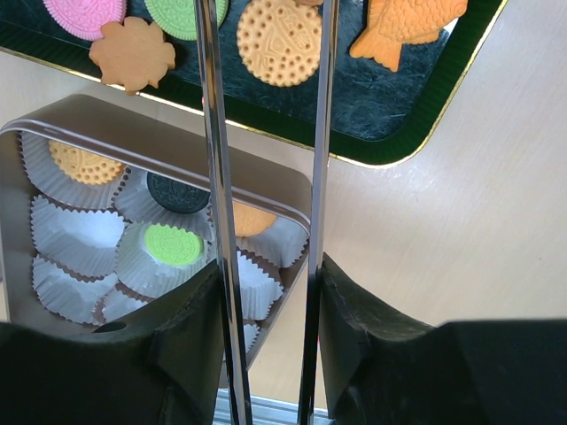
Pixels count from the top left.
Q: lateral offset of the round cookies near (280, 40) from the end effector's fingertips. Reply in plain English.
Roughly 0.3 cm to the right for the round cookies near (280, 40).
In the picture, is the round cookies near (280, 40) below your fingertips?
No.
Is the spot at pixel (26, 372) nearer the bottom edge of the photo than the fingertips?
Yes.
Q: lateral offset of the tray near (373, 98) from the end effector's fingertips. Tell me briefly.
Roughly 6.0 cm to the right for the tray near (373, 98).
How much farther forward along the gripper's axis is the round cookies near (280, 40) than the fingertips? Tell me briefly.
11.0 cm along the approach axis.
